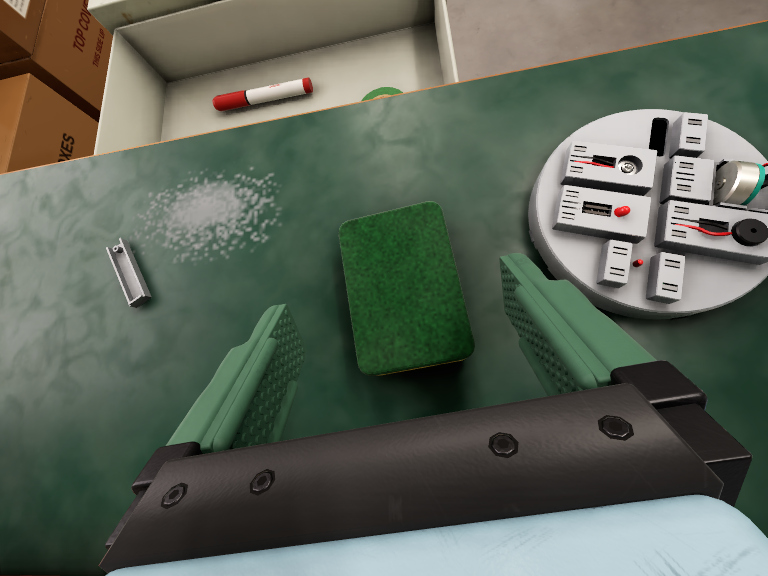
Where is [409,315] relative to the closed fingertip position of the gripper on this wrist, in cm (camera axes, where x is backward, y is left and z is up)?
(-3.3, -0.9, -0.7)

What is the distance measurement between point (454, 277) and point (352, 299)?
2.34 inches

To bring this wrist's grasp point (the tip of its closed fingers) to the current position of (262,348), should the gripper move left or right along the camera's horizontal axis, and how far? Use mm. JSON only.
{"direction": "left", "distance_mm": 50}

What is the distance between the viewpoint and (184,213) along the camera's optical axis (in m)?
0.269

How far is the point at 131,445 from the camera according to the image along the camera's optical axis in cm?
23.0

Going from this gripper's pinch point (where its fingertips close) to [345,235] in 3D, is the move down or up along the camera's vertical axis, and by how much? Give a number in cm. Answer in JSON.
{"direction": "up", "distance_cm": 4.1}

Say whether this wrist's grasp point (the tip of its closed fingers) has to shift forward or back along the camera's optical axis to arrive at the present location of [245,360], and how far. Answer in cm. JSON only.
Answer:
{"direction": "back", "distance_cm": 3.7}

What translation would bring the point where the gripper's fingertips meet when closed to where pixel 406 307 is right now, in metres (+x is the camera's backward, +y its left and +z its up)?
(-0.034, -0.007, -0.002)

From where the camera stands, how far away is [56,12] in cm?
106.6

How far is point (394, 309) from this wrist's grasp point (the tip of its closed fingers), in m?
0.035

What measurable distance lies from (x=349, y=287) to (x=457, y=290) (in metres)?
0.062

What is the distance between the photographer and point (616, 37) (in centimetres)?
107.9

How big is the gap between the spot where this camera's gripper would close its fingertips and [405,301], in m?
0.036

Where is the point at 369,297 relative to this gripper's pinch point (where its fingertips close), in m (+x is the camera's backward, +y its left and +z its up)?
(-0.039, 0.014, 0.003)

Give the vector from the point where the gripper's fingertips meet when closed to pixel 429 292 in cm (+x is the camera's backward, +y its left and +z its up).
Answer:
(-3.4, -2.0, 0.6)

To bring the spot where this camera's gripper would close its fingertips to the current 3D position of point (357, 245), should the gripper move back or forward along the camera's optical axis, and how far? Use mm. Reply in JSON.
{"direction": "forward", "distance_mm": 49}

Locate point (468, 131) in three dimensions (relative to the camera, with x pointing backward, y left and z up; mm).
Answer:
(-244, -61, 114)

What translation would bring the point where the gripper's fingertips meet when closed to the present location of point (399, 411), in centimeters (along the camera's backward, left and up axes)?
(-5.2, -0.4, -6.7)

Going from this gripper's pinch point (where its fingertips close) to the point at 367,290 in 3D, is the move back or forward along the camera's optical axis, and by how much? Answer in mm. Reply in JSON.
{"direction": "forward", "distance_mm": 41}

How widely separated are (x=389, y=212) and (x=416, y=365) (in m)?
0.092
